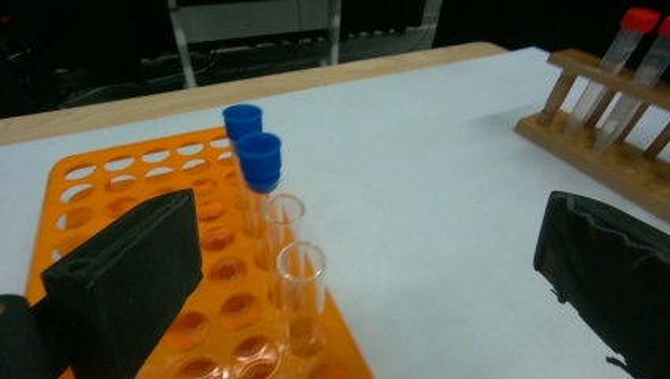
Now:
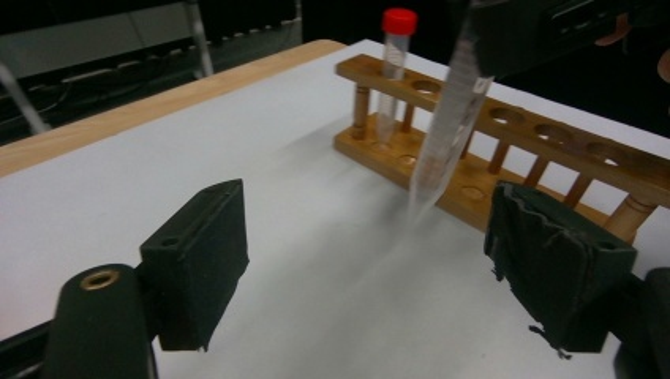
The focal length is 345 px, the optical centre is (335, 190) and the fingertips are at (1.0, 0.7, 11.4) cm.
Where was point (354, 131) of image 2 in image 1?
[541, 118]
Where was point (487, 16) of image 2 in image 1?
out of view
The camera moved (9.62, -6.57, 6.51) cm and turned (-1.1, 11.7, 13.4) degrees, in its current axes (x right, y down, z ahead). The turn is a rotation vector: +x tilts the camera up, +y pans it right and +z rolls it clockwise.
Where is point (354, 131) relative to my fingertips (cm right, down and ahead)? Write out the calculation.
Same point in image 1: (541, 118)
Lens distortion: small
Corrected for the turn = (541, 118) rotated by (1.1, -11.7, -13.4) degrees = (436, 83)
Shift in x = 436 − 354 = 82 px
Pixels from centre = 436 − 335 = 101 px
Depth = (focal length × move right − pixels from centre × move ahead) ÷ shift = (345 × 9.62 − 101 × 6.51) ÷ 82 = (3318.9 − 657.51) ÷ 82 = 2661.39 ÷ 82 = 32.5 cm
Right of the camera = (x − centre x) × depth ÷ focal length = (354 − 335) × 32.5 ÷ 345 = 1.8 cm
Down from the camera = (y − centre y) × depth ÷ focal length = (131 − 190) × 32.5 ÷ 345 = -5.6 cm
From the fingertips = (right, down, depth) − fingertips = (1.8, -5.6, 32.5) − (1.0, 0.7, 11.4) = (0.8, -6.3, 21.1) cm
Between the fingers? no
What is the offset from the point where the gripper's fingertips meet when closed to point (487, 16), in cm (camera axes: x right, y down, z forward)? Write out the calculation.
Same point in image 1: out of view, so can't triangulate
Estimated depth ≈ 9.9 cm
Right of the camera = (x − centre x) × depth ÷ focal length = (487 − 335) × 9.9 ÷ 345 = 4.4 cm
Down from the camera = (y − centre y) × depth ÷ focal length = (16 − 190) × 9.9 ÷ 345 = -5.0 cm
From the fingertips = (right, down, depth) − fingertips = (4.4, -5.0, 9.9) − (1.0, 0.7, 11.4) = (3.4, -5.7, -1.5) cm
Between the fingers? no
